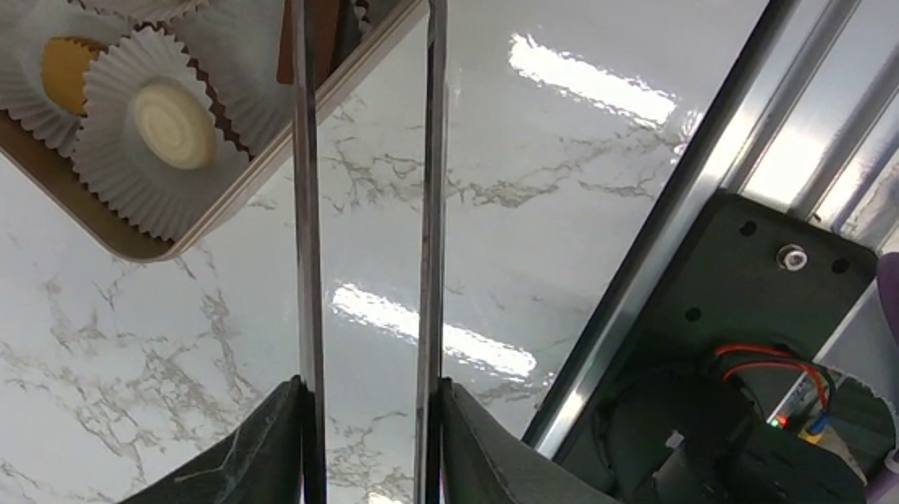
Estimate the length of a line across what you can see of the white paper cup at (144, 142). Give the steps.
Actual size ≈ 6.3 cm
Edge pixels: (94, 193), (204, 83)
Apparent size = √((204 − 94)² + (193 − 83)²) = 156 px
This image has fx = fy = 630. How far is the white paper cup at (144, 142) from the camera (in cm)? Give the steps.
Distance from the camera = focal length × actual size ÷ apparent size = 630 × 6.3 ÷ 156 = 25.4 cm
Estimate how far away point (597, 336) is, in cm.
28.2
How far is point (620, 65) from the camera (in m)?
0.240
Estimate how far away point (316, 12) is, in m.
0.225
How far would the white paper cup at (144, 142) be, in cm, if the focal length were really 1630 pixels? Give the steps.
Distance from the camera = focal length × actual size ÷ apparent size = 1630 × 6.3 ÷ 156 = 65.8 cm
